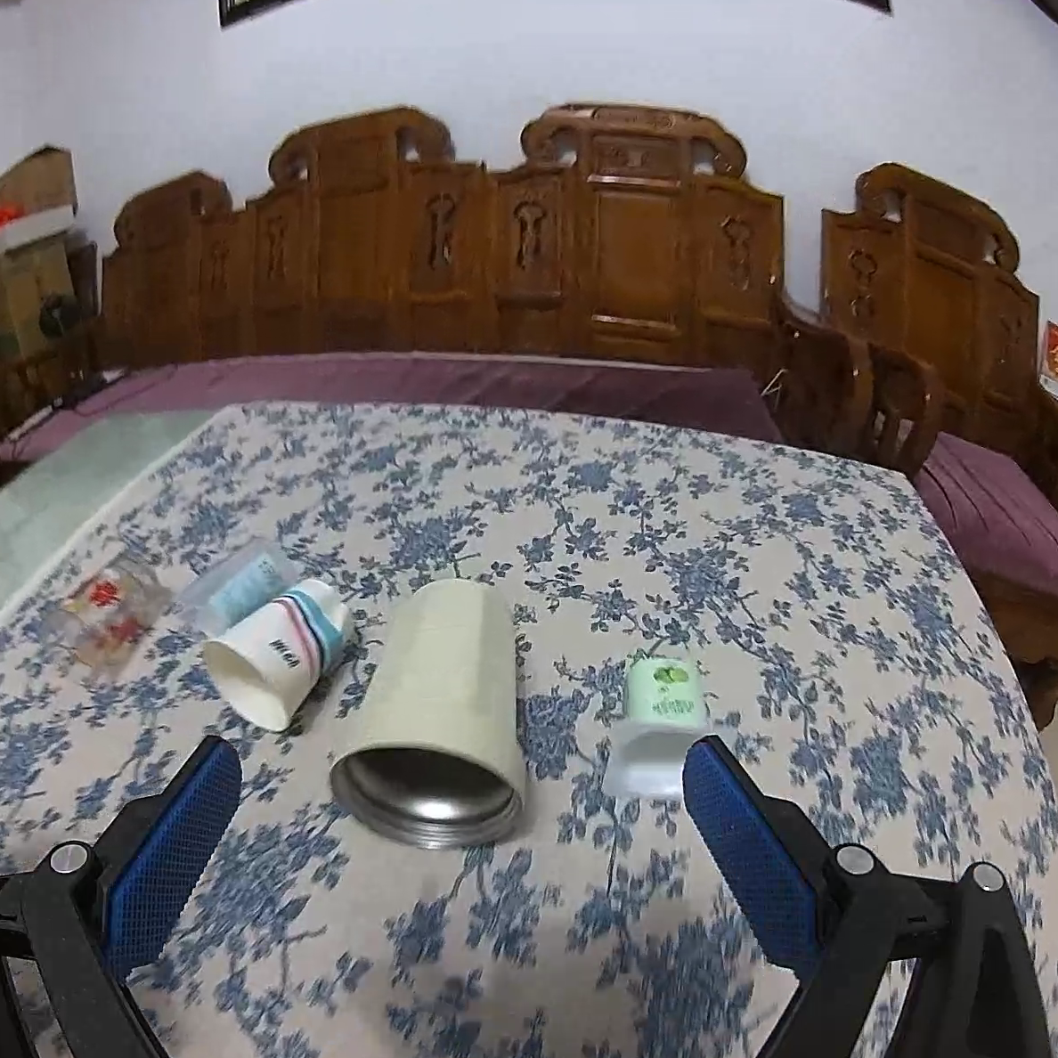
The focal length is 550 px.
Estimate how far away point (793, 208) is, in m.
0.871
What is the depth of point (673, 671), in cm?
28.6
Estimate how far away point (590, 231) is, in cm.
104.1
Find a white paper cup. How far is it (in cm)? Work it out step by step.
Location: (284, 647)
Edges: (257, 609), (309, 690)
Span in pixels = √((309 − 257)² + (690 − 609)²) = 96 px
Actual span ≈ 5.8 cm
Depth = focal length × actual span / span in pixels = 550 × 5.8 / 96 = 33.2 cm
